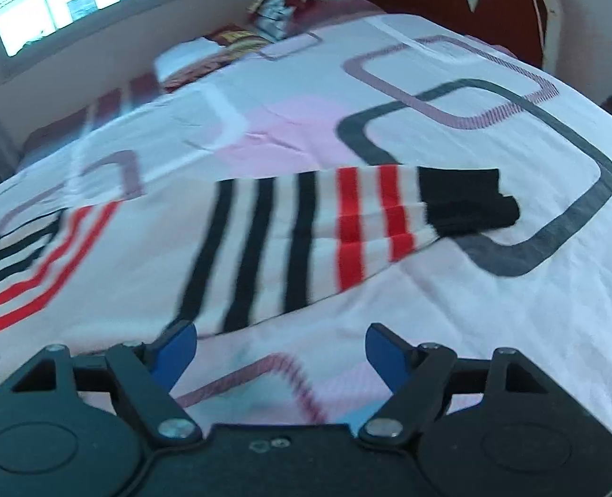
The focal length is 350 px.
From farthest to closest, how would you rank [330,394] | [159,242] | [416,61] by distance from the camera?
[416,61] → [159,242] → [330,394]

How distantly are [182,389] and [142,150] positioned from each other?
0.33 meters

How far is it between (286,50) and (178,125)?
24.8 cm

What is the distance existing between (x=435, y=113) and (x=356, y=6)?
117.2 centimetres

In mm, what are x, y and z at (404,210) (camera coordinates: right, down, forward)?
(74, -28, 257)

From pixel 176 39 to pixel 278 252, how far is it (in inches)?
72.72

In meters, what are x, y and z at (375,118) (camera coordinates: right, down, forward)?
(0.081, -0.147, 0.377)

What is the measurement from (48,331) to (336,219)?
0.818 ft

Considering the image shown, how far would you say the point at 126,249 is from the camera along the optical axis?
0.29 meters

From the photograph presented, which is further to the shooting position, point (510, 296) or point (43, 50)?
point (43, 50)

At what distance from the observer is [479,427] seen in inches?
2.13

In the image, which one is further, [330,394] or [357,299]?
[357,299]

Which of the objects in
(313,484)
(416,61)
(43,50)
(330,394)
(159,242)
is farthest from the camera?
(43,50)

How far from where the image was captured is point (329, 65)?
484 mm

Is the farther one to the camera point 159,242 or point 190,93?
point 190,93

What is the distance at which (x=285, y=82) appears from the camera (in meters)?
0.46

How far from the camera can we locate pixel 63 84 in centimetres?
139.7

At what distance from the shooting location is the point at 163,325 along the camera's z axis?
0.747 ft

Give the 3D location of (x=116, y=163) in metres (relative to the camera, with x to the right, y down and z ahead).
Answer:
(-0.247, -0.112, 0.406)

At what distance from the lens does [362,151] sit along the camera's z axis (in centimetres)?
33.9

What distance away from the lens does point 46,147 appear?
4.180 feet

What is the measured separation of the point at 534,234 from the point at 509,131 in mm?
157

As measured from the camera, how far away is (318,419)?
0.18 m
